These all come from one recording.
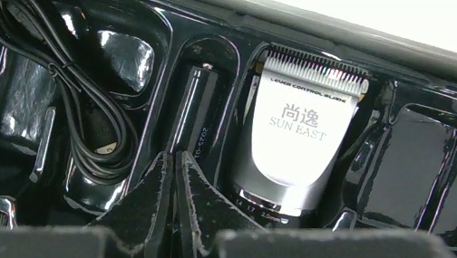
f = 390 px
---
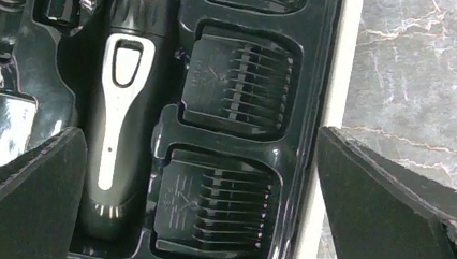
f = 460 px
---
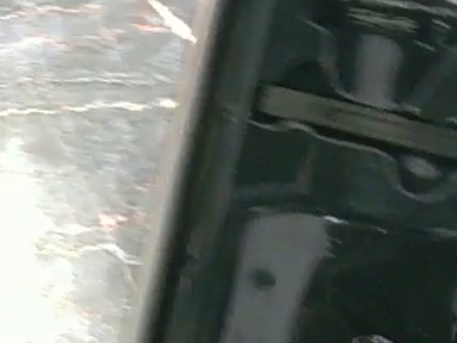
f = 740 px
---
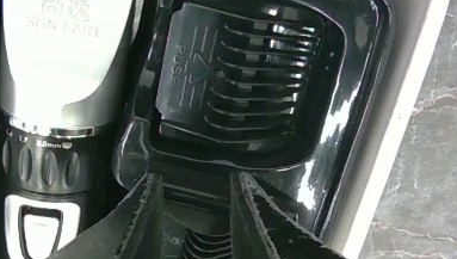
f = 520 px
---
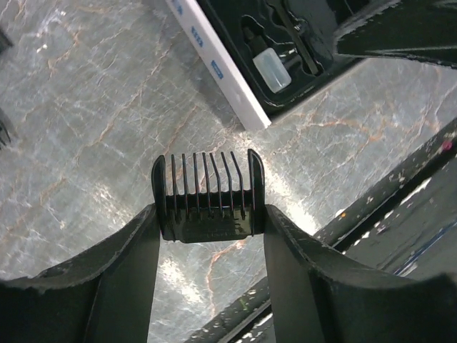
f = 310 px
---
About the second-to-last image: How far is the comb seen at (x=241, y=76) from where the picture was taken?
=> 154 mm
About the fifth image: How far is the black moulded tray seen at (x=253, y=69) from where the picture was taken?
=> 235 mm
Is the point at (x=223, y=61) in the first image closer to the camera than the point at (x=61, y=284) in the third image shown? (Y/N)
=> Y
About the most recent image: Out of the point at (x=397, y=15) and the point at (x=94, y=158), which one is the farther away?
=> the point at (x=94, y=158)
